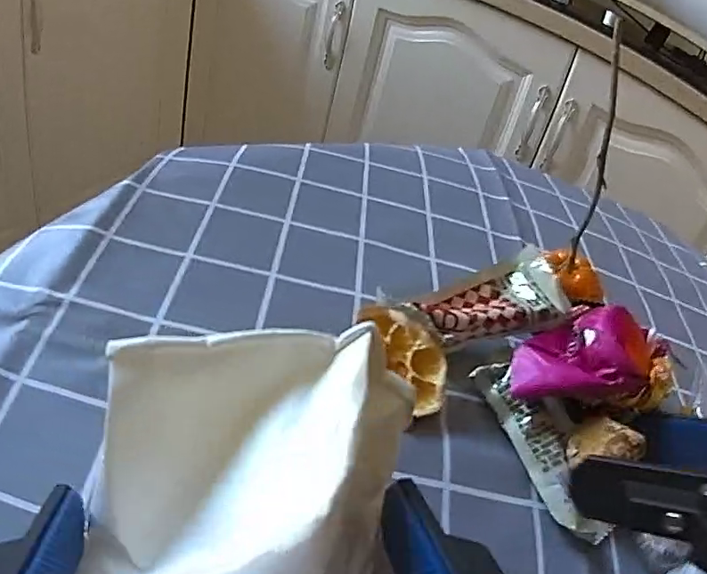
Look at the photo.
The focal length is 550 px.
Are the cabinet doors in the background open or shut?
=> Shut
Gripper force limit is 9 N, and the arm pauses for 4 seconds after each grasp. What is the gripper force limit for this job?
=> The gripper force limit is 9 N.
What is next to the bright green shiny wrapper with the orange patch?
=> That shiny wrapper is magenta, not green.
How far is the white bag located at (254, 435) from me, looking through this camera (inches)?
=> 4.6 in
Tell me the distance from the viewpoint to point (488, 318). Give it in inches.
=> 7.9 in
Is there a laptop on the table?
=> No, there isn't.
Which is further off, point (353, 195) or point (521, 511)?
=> Point (353, 195)
